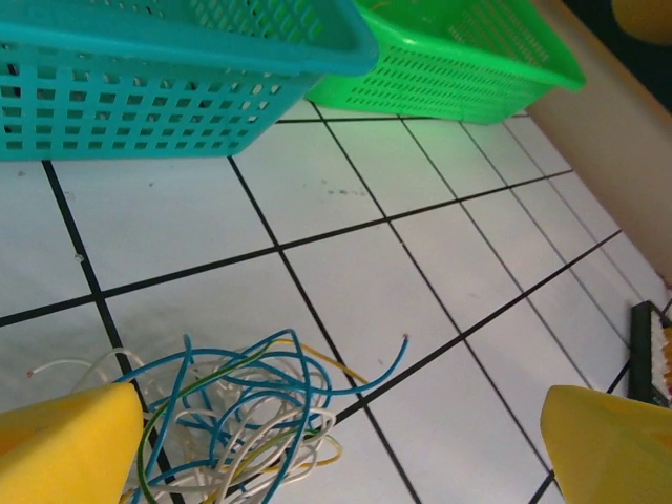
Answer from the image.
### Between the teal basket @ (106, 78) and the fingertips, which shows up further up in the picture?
the teal basket @ (106, 78)

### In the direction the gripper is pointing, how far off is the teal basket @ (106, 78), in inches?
4.3

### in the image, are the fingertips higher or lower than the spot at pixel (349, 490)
higher

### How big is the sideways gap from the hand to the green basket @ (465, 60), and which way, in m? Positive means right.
0.094

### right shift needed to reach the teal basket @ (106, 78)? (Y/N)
N

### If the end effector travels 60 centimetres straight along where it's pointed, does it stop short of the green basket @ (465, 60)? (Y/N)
N

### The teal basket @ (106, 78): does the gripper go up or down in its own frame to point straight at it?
up

